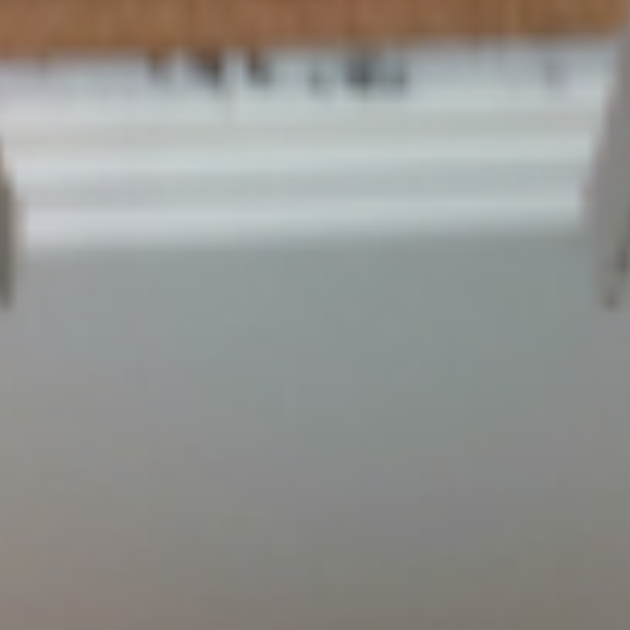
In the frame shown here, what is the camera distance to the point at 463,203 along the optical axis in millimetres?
236

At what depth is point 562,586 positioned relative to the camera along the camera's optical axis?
297 millimetres

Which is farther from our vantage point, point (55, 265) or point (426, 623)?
point (426, 623)

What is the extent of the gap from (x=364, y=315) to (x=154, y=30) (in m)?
0.074

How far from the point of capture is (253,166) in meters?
0.243

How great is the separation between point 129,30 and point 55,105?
0.076 feet

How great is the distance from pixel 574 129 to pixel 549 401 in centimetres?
5.5

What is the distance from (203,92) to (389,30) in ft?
0.131

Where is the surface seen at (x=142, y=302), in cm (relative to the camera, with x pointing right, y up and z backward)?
(-3.2, 0.2, -24.3)

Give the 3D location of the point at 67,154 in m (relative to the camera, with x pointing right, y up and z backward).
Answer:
(-0.047, 0.031, -0.247)

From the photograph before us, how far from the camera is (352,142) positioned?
0.810ft

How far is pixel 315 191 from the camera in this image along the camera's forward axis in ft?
0.779

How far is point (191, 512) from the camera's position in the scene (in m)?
0.282

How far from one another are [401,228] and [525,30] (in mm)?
54

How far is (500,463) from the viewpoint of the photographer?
0.272 m

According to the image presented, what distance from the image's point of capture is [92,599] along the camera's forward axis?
0.982 feet

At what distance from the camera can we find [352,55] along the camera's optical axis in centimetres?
25.8

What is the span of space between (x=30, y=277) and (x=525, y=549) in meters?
0.125

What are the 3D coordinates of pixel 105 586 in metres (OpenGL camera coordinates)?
(-0.047, -0.060, -0.296)
